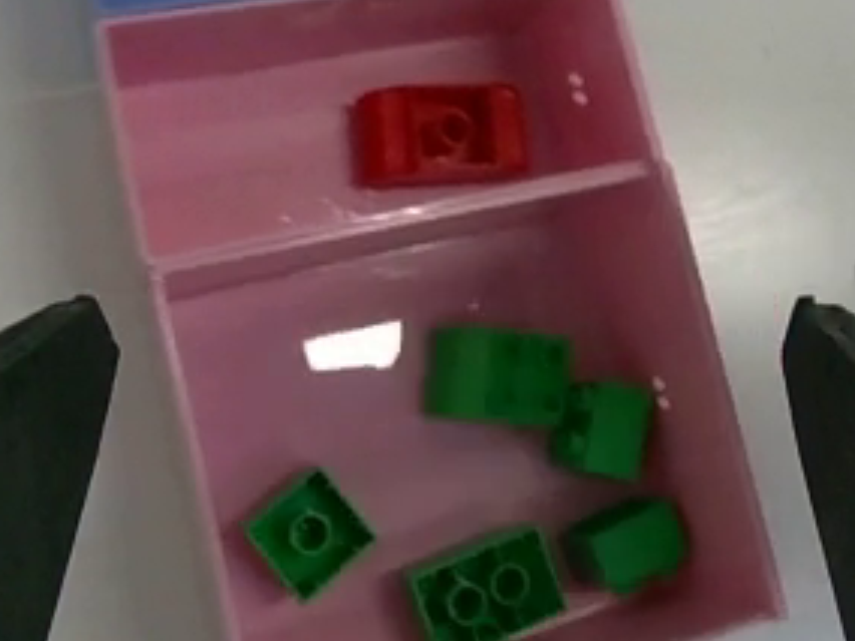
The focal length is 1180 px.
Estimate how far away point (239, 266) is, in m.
0.362
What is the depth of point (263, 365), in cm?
40.3
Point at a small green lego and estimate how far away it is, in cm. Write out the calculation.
Pixel: (621, 546)
Edges: (573, 568), (682, 523)
Apparent size = √((682 − 573)² + (568 − 523)²) = 118 px
Real size ≈ 4.0 cm
Distance = focal length × real size / apparent size = 1180 × 4.0 / 118 = 40.0 cm
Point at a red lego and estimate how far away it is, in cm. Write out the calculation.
Pixel: (435, 130)
Edges: (352, 139), (524, 130)
Apparent size = √((524 − 352)² + (139 − 130)²) = 172 px
Real size ≈ 6.2 cm
Distance = focal length × real size / apparent size = 1180 × 6.2 / 172 = 42.5 cm
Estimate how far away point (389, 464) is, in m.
0.409
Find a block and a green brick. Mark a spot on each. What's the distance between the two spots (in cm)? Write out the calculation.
Block: pixel (495, 588), depth ≈ 39.0 cm
Green brick: pixel (600, 437), depth ≈ 40.5 cm
Offset in the image plane ≈ 5.9 cm
Depth offset = 40.5 − 39.0 = 1.5 cm
Straight-line distance = √(offset in the image plane² + depth offset²) = √(5.9² + 1.5²) = 6.1 cm
